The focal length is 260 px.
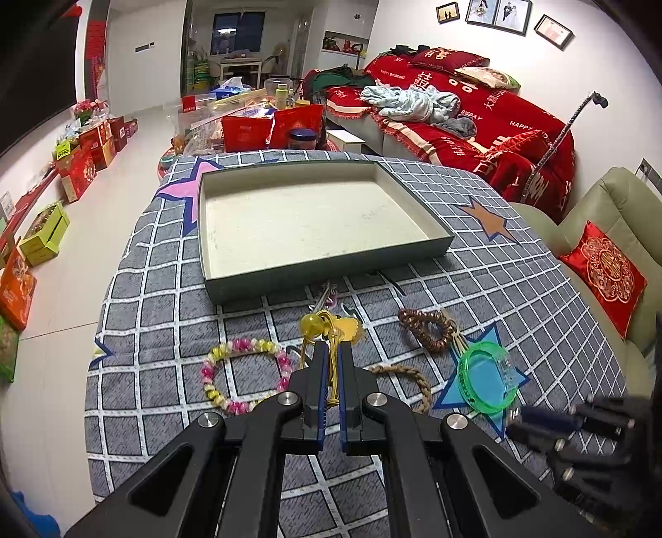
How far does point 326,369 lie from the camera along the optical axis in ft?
0.325

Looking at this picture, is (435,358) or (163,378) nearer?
(163,378)

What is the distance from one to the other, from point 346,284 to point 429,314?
0.293 feet

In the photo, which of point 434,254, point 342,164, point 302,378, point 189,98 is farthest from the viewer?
point 189,98

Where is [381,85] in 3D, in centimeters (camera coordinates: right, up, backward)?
(49.6, 207.8, -205.8)

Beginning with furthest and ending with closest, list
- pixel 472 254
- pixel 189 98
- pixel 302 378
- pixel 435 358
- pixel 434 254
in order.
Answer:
pixel 189 98 → pixel 472 254 → pixel 434 254 → pixel 435 358 → pixel 302 378

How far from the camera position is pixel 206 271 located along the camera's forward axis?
20.7 cm

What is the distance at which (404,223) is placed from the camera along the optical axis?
35.0cm

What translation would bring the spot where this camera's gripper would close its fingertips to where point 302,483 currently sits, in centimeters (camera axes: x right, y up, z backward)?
(-2.2, -10.4, -0.6)

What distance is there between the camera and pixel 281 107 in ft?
3.113

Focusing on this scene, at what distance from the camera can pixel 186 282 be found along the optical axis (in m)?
0.228

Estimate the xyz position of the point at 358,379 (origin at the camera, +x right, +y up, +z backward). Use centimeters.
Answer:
(0.9, -3.7, -9.3)

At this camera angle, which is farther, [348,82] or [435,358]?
[348,82]

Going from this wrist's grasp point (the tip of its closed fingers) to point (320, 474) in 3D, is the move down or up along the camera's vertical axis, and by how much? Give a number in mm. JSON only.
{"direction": "down", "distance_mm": 99}

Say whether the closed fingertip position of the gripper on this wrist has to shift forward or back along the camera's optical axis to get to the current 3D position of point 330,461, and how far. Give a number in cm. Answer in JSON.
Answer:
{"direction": "forward", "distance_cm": 2.0}

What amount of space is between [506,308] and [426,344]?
0.156 metres

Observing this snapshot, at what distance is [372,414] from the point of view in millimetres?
75

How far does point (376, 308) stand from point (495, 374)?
14.9cm

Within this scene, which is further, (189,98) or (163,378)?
(189,98)

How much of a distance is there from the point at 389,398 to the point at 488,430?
0.183 meters

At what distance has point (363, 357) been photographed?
0.210 m

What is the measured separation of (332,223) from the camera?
318 millimetres

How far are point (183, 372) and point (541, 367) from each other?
38.7cm

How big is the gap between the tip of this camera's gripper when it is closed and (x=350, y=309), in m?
0.112

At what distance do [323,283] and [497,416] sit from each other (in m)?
0.222

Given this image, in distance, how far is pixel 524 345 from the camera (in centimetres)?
24.6

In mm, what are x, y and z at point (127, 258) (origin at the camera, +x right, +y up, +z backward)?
(-241, 29, -226)
